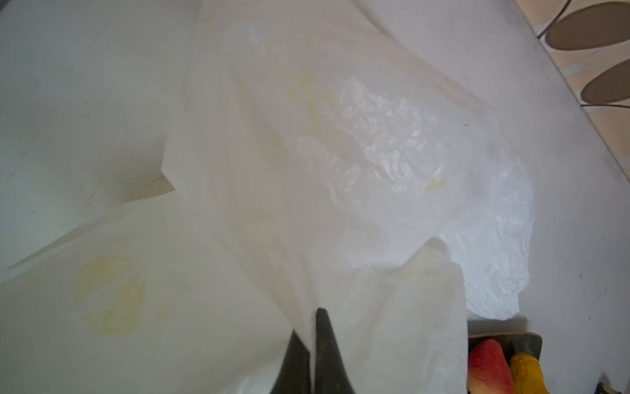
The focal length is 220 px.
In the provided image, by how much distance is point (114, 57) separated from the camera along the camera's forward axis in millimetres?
173

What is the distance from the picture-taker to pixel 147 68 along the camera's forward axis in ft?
0.59

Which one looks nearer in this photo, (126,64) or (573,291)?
(126,64)

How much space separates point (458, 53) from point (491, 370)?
396 mm

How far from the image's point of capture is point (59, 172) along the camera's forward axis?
0.547ft

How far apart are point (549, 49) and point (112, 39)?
57.2 cm

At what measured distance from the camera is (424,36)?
0.26 metres

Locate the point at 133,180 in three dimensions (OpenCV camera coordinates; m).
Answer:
(-0.149, -0.012, 0.181)

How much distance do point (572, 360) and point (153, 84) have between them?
0.75m

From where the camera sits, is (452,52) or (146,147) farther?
(452,52)

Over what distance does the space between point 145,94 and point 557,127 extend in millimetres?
571

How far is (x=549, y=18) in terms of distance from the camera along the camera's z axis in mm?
330

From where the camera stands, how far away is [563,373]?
1.304ft

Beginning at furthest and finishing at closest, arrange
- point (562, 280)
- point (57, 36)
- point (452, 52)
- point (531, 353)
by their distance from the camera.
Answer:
1. point (562, 280)
2. point (531, 353)
3. point (452, 52)
4. point (57, 36)

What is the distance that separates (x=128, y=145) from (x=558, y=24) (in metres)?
0.58

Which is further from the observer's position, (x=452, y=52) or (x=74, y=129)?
(x=452, y=52)

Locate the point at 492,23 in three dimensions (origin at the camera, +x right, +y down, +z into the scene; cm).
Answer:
(24.6, -22.2, 30.1)

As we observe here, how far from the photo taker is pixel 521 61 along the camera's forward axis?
32.3cm

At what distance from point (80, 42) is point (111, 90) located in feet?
0.12

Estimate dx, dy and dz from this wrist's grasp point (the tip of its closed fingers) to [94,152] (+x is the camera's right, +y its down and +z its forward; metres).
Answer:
(-0.173, -0.083, 0.077)

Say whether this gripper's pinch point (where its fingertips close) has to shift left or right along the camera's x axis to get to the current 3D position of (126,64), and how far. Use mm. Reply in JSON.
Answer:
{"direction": "left", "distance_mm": 151}

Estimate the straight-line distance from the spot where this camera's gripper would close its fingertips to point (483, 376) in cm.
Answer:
34.9

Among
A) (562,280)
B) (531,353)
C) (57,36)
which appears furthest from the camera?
(562,280)

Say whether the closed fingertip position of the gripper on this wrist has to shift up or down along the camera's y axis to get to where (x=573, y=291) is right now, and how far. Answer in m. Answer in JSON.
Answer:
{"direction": "down", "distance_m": 0.112}

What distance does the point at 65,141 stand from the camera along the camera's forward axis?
0.17 metres

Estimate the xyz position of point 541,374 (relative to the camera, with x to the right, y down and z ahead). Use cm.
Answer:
(31.6, 23.2, 30.4)

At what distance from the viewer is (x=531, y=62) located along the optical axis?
33.1 centimetres
